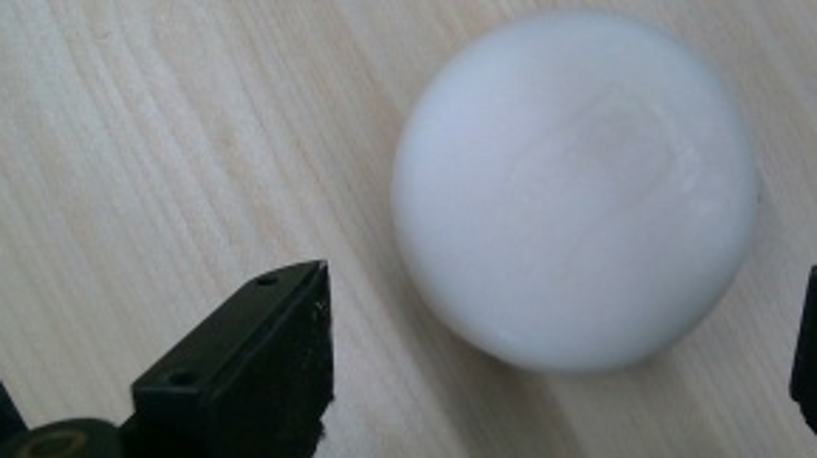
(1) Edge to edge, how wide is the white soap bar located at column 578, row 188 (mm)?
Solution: 63 mm
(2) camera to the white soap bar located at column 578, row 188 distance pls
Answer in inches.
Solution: 4.1 in
